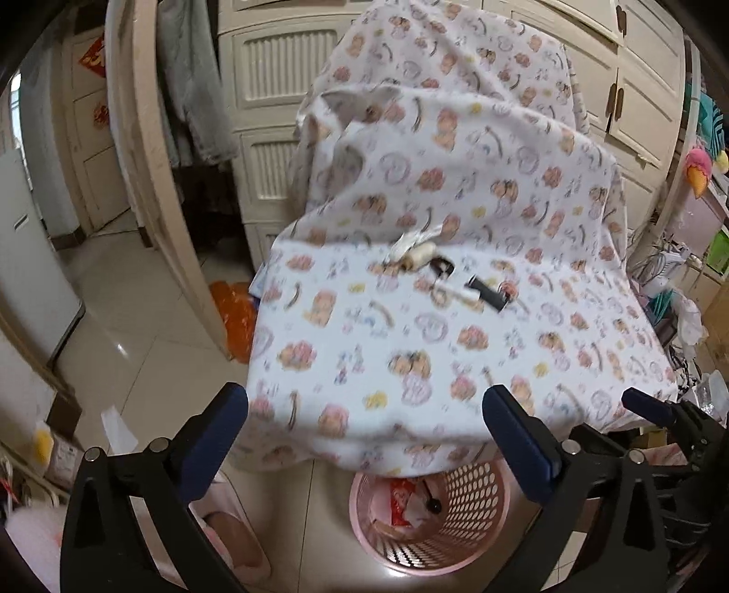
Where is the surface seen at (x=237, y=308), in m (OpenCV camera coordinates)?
(-0.333, 0.011, 0.689)

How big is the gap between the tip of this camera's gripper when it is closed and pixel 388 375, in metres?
0.104

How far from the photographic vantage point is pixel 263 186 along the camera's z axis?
0.597 metres

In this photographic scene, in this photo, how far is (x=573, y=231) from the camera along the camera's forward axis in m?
0.322

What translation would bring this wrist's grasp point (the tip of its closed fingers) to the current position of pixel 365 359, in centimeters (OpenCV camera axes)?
(0.3, 1.3, 10.8)

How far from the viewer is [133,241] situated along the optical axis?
1.147 metres

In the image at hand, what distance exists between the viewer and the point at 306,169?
0.357 m

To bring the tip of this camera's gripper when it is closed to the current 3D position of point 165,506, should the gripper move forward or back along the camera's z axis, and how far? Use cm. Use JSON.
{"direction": "back", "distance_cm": 9.2}

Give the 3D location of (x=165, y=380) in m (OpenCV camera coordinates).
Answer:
(-0.571, 0.221, 0.642)

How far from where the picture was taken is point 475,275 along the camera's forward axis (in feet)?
0.993

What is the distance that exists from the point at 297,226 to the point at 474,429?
0.971 feet

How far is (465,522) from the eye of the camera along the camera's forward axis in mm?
361

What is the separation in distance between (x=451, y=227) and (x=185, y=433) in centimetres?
34.1

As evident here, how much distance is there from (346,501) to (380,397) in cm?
43.2

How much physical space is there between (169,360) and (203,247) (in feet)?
1.979

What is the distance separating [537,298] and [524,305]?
32mm

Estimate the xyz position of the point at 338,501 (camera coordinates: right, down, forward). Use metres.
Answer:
(-0.051, 0.412, 0.480)

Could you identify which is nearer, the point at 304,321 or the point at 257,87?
the point at 304,321

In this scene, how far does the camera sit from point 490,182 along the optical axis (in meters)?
0.286

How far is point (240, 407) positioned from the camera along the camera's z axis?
9.5cm

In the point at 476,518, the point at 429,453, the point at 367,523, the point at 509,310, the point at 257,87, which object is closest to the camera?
the point at 429,453

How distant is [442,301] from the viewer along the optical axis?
29.4 centimetres

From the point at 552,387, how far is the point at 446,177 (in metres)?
0.246

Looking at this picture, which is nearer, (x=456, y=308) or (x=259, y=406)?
(x=259, y=406)

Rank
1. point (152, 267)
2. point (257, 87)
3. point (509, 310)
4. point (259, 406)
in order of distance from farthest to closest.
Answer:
point (152, 267) → point (257, 87) → point (509, 310) → point (259, 406)

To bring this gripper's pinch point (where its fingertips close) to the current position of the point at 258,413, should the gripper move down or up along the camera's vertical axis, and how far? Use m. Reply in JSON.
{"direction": "down", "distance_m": 0.052}
